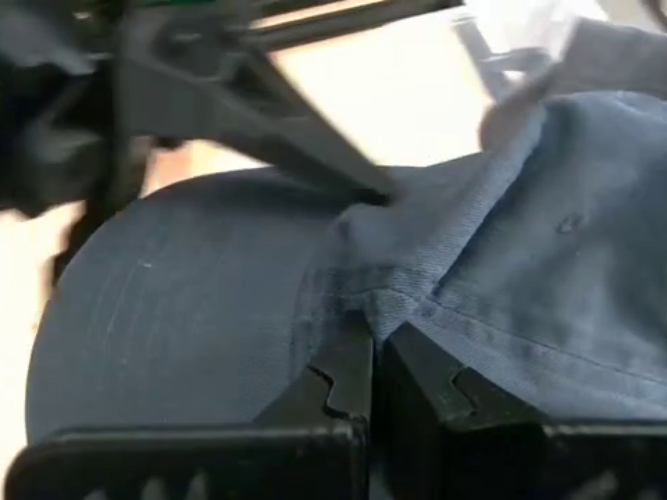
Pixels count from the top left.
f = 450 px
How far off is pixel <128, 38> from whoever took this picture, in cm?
12.3 centimetres
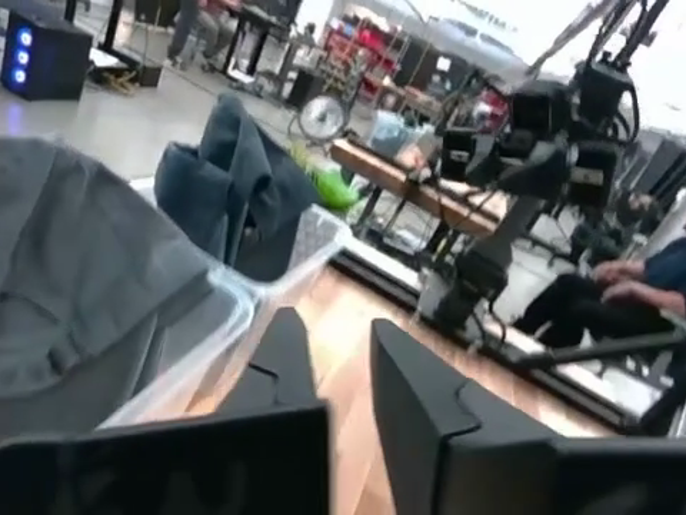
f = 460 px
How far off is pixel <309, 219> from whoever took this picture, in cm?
63.0 centimetres
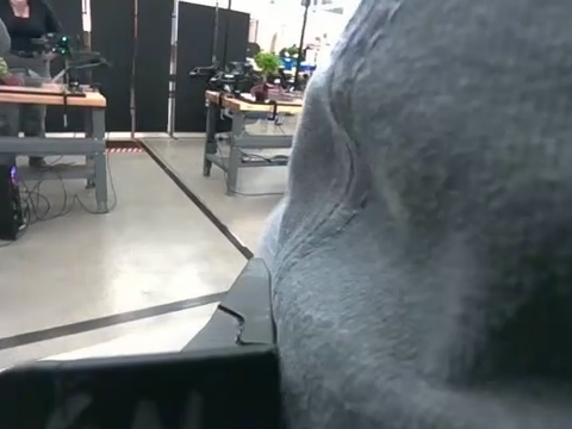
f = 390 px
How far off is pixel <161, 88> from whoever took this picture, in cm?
419.0 centimetres
